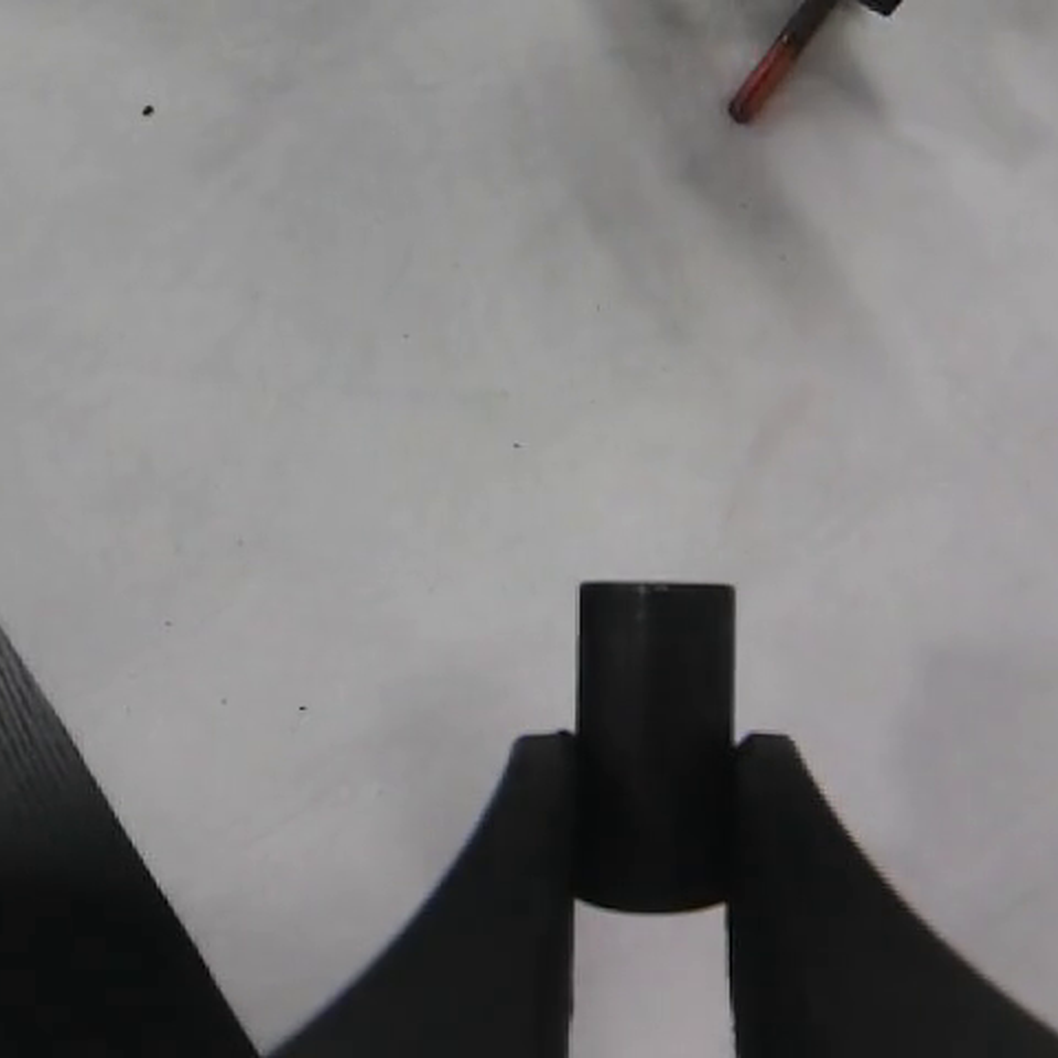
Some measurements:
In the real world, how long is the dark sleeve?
1.3 inches
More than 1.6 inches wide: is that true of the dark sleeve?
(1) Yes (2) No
(2)
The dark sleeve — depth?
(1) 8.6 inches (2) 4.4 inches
(2)
